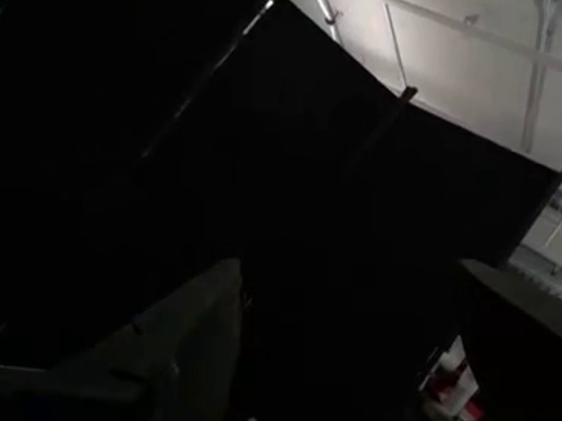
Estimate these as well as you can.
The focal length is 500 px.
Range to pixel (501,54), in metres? 3.297 m
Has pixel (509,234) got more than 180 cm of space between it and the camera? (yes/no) No
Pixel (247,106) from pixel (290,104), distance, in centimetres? 14.3 cm
